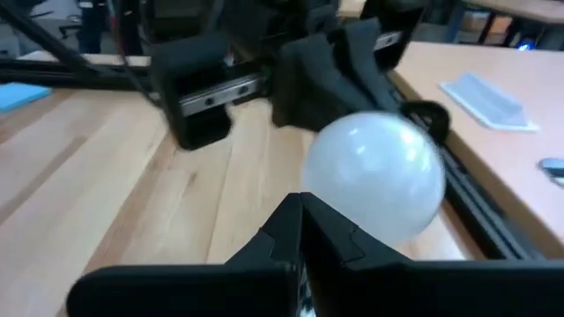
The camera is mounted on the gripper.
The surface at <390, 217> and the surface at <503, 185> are 29.2 centimetres apart.
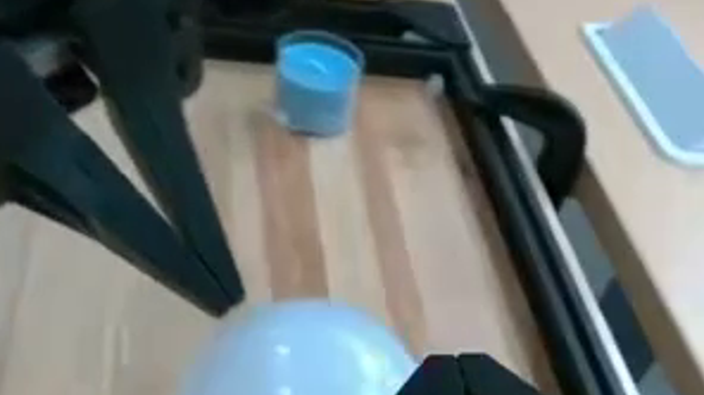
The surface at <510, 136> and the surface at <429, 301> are 14.4 centimetres apart.
